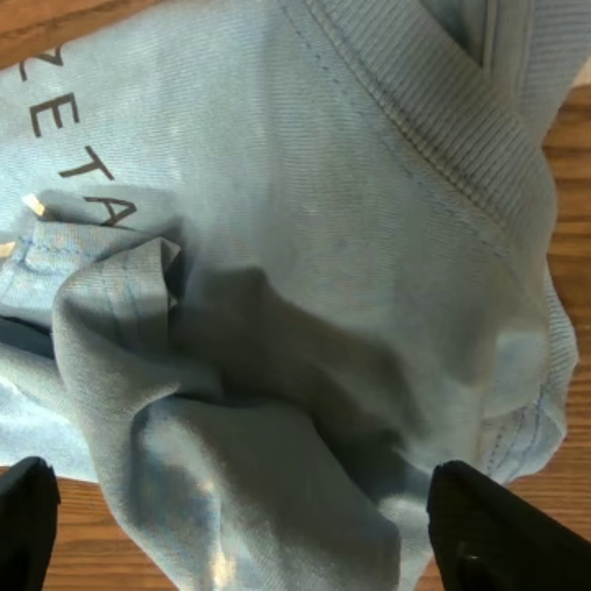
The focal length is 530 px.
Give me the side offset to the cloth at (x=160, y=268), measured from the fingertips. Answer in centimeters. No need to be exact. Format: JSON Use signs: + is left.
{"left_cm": 2}
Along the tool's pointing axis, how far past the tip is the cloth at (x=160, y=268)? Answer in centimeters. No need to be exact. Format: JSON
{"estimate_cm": 5}
